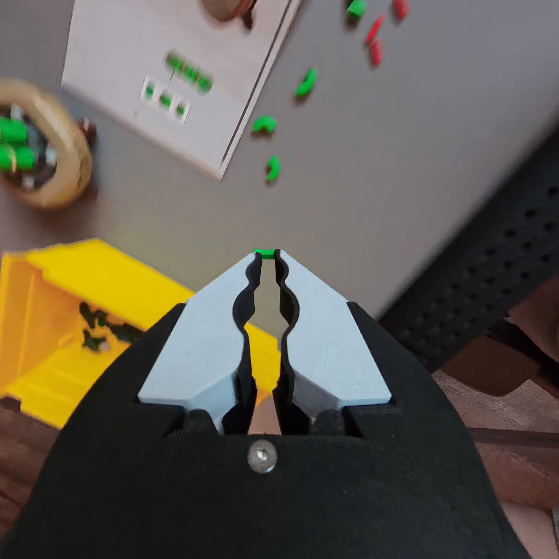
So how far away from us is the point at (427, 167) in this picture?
approximately 25.1 cm
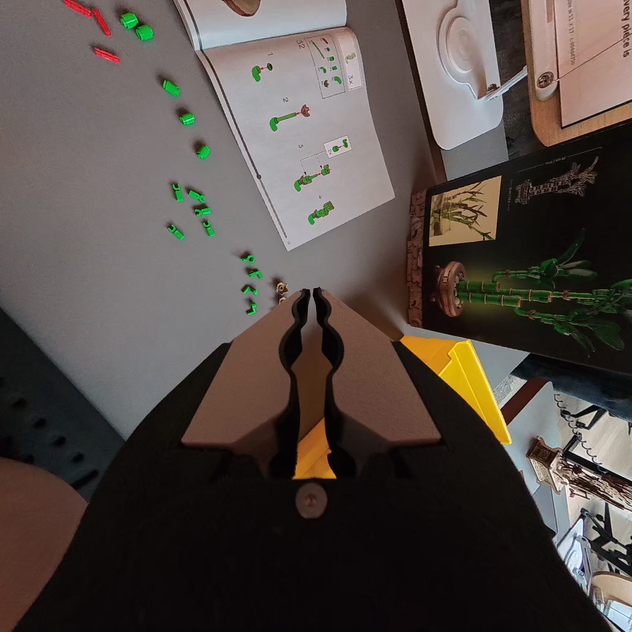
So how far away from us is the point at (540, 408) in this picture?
approximately 59.8 cm
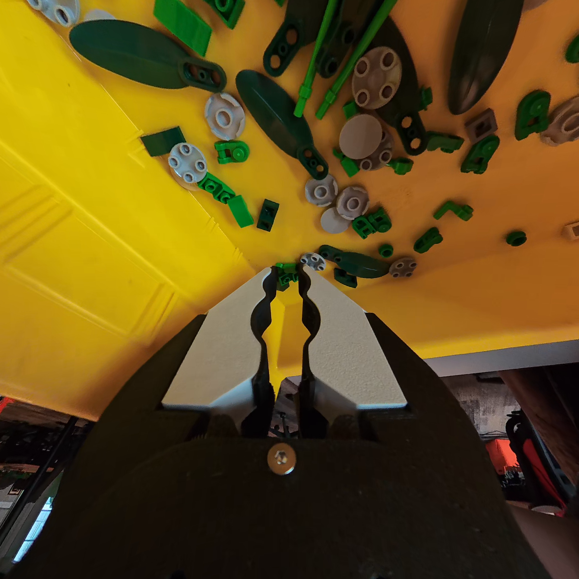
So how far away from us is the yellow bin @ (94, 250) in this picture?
approximately 8.2 cm
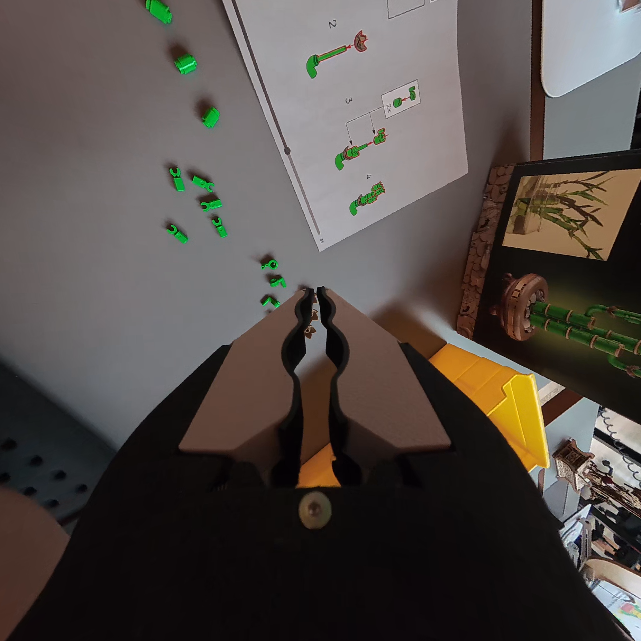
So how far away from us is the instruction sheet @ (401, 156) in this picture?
approximately 24.6 cm
